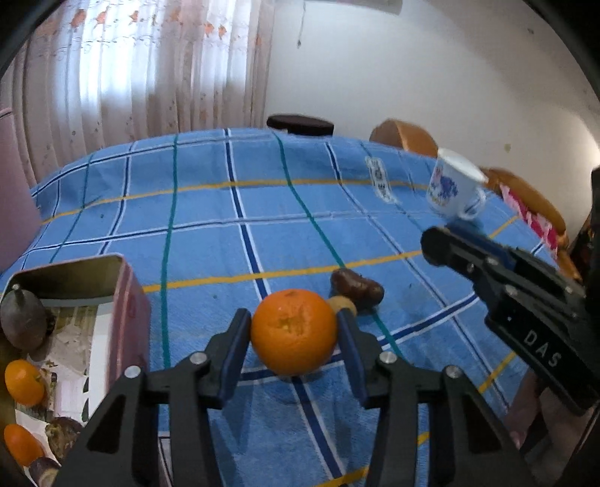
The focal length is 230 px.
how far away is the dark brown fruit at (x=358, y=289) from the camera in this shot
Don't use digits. Fifteen centimetres
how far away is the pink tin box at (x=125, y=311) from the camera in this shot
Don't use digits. Ten centimetres
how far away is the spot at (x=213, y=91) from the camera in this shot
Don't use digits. One hundred twenty-five centimetres
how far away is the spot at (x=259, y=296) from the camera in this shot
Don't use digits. Seventeen centimetres
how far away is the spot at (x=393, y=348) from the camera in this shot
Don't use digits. Fifteen centimetres
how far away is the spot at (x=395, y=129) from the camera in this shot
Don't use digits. One hundred sixteen centimetres
